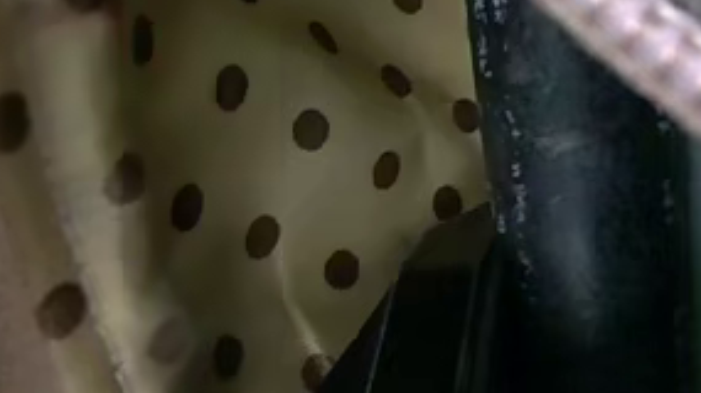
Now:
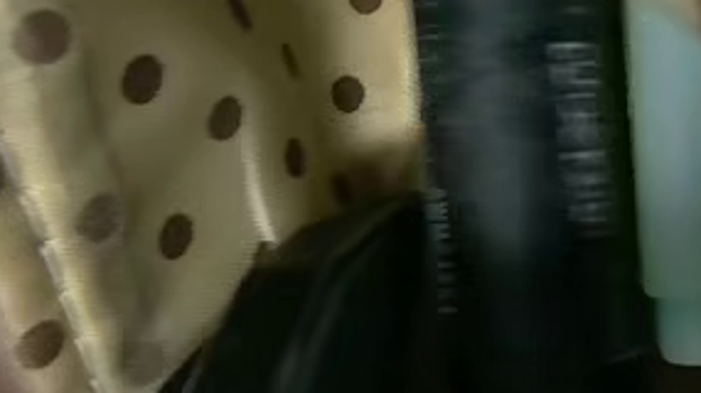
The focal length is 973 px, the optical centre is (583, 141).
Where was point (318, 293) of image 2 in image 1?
on the gripper
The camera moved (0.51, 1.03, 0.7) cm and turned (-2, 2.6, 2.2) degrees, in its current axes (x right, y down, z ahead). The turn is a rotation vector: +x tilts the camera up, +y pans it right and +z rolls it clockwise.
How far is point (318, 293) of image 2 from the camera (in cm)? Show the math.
In image 1: it moves with the camera, so can't triangulate
Estimated depth: about 7.0 cm
